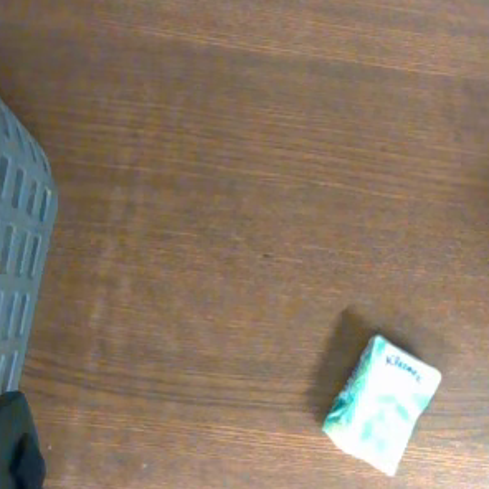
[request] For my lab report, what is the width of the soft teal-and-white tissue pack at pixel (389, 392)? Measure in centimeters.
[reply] That'd be about 4.9 centimeters.
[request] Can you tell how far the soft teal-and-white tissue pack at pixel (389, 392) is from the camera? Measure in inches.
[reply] Approximately 14.0 inches.
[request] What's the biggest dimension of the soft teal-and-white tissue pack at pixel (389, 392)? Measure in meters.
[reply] Around 0.077 meters, longest side.
